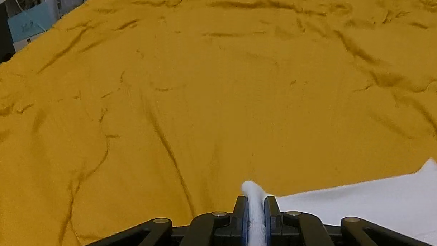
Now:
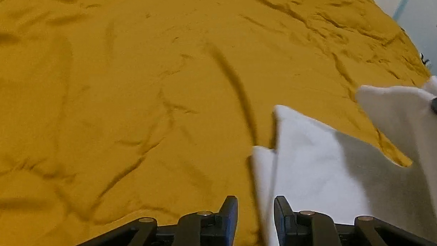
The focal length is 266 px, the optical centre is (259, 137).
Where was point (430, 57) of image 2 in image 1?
out of view
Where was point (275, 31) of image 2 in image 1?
[253, 35]
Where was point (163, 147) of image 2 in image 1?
out of view
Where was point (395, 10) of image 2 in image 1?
out of view
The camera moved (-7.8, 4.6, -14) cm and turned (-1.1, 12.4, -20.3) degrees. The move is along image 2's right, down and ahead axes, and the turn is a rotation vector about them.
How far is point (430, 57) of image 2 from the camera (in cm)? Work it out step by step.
Same point in image 1: out of view, so can't triangulate
Depth by eye ≈ 170.8 cm
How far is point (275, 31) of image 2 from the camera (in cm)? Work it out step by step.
Same point in image 1: (253, 35)
Lens distortion: too large to triangulate
Depth by eye ≈ 58.8 cm
